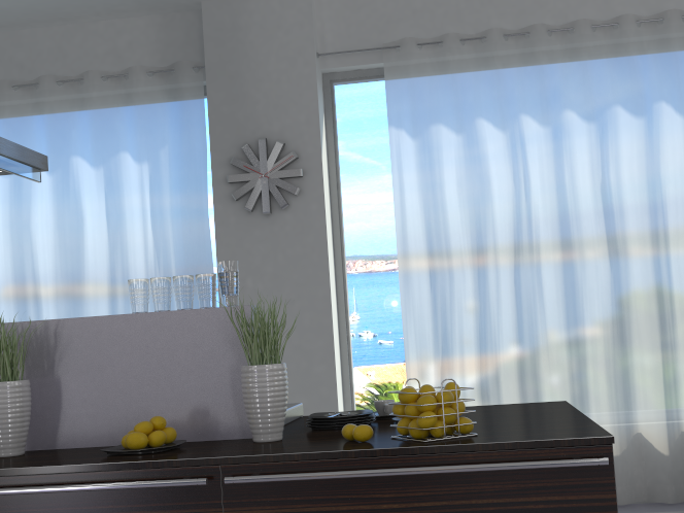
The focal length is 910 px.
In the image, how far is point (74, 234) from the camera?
6328mm

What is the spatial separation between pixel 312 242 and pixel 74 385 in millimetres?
2990

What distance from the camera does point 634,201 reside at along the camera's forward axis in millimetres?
5800

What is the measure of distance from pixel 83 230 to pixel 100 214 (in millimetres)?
192

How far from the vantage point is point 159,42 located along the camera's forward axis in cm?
642

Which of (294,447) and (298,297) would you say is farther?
(298,297)

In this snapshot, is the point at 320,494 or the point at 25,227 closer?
the point at 320,494

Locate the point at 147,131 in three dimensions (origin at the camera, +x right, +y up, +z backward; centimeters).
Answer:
(-132, 85, -628)

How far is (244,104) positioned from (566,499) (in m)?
4.25

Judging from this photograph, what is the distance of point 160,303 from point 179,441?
50 cm

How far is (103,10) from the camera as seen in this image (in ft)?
20.7

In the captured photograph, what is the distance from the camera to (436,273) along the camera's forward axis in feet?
19.5

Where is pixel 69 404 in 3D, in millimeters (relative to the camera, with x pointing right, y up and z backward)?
(-936, -509, -3146)

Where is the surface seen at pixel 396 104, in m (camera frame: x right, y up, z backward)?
(0.36, 1.01, -6.09)

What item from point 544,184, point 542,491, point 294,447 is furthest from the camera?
point 544,184

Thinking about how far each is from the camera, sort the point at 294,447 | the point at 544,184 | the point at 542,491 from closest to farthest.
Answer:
the point at 542,491, the point at 294,447, the point at 544,184

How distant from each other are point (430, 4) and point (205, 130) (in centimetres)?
173

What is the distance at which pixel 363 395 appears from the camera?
6.15m

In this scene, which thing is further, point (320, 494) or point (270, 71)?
point (270, 71)

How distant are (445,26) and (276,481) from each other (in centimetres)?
432

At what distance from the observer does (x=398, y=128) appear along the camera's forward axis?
607 cm

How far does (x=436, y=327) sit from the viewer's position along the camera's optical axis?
589cm

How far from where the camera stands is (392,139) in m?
6.09
